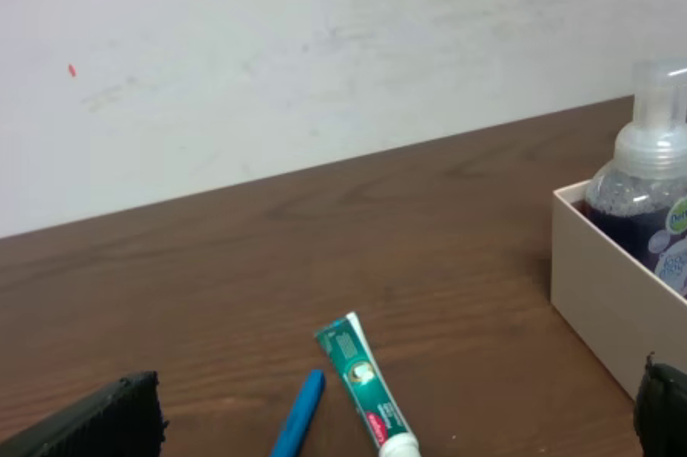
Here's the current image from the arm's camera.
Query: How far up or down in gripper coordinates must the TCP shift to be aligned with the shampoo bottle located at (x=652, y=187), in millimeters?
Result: 30 mm down
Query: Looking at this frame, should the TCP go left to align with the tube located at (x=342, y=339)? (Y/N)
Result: Y
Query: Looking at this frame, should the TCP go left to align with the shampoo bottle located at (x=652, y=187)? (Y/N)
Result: N
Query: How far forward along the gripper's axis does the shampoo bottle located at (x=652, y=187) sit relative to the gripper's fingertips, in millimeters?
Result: ~174 mm
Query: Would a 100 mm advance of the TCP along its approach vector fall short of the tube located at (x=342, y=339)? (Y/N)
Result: Y
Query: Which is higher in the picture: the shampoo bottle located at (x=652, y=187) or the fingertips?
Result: the shampoo bottle located at (x=652, y=187)
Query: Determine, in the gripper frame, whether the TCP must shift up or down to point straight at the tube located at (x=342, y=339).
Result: down
